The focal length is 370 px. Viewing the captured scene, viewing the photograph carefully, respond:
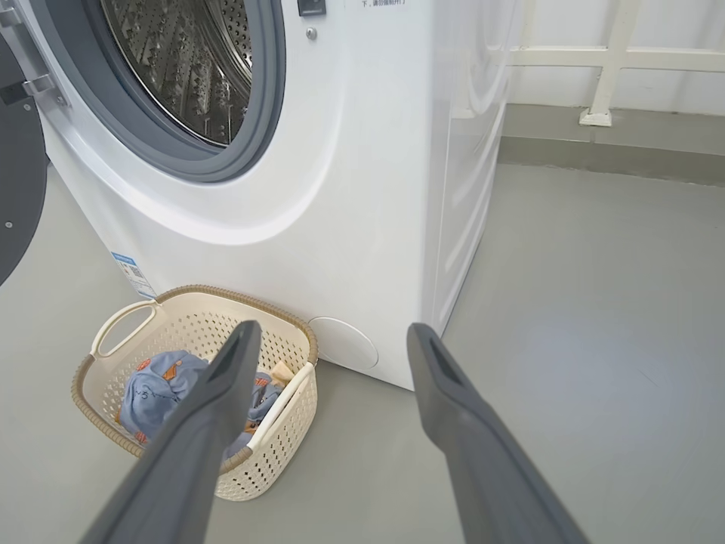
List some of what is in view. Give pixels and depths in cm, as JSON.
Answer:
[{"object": "basket", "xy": [229, 298], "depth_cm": 51.2}]

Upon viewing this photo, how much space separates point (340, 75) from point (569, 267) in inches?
22.62

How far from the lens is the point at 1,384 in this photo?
55.4cm

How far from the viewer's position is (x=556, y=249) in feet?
2.384

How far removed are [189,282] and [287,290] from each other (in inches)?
7.82

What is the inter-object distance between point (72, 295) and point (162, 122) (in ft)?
1.649

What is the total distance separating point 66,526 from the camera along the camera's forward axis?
39.0cm

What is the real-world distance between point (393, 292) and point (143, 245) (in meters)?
0.410

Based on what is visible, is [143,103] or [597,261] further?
[597,261]

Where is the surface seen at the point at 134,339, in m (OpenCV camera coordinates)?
(-0.311, 0.093, 0.480)

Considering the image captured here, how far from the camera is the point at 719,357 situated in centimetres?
53.1

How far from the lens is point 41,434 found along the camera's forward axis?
1.590ft

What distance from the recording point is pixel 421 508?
40.6 centimetres

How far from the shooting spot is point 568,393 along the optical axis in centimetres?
50.5

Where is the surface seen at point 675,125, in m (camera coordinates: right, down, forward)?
(0.729, -0.343, 0.927)

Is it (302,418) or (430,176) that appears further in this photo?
(302,418)

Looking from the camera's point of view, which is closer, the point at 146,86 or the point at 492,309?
the point at 146,86

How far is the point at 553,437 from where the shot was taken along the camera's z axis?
460 mm
